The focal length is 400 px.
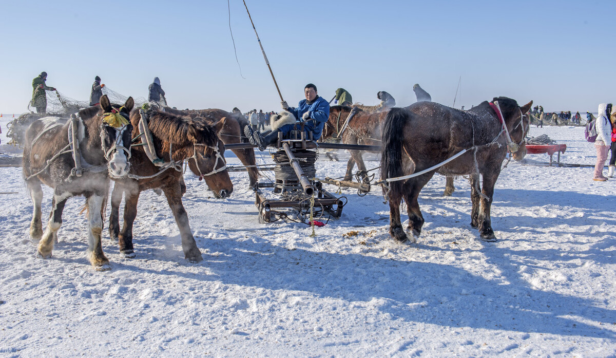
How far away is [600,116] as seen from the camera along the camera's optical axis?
31.3 ft

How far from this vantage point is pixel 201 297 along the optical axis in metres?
3.51

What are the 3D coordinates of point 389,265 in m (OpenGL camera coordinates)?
(0.89, -0.94, -4.35)

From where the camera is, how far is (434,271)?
415 centimetres

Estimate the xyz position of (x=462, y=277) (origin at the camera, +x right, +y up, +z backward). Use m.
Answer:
(1.55, -0.99, -4.00)

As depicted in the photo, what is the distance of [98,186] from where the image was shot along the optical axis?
405cm

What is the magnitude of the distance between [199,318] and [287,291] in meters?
0.84

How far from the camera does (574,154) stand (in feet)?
49.1

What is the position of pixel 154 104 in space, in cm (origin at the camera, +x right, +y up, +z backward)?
(-217, 106, -564)

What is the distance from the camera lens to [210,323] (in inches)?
120

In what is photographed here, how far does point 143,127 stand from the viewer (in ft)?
13.3

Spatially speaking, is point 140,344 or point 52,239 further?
point 52,239

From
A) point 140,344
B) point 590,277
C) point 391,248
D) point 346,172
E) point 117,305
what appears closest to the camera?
point 140,344

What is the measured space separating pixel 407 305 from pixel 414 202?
1944mm

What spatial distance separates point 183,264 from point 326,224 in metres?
2.10

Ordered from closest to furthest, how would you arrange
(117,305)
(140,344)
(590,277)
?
(140,344) → (117,305) → (590,277)

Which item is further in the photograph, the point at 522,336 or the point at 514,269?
the point at 514,269

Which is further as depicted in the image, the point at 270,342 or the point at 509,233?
the point at 509,233

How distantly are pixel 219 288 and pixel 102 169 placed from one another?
1698 mm

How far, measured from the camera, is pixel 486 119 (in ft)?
17.3

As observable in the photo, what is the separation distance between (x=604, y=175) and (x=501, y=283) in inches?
336

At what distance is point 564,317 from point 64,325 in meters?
3.88

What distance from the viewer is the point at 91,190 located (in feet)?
13.3
